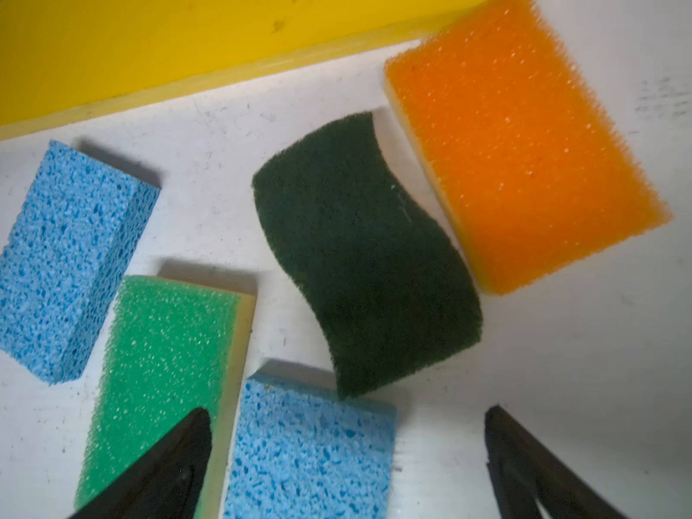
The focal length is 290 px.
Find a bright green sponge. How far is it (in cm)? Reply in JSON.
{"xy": [168, 368], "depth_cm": 14.4}
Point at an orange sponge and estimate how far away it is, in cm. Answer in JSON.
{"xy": [518, 148], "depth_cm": 12.2}
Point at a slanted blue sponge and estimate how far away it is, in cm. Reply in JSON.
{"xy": [64, 261], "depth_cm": 17.1}
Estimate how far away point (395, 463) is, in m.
0.14
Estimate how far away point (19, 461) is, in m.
0.18
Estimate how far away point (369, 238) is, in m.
0.13
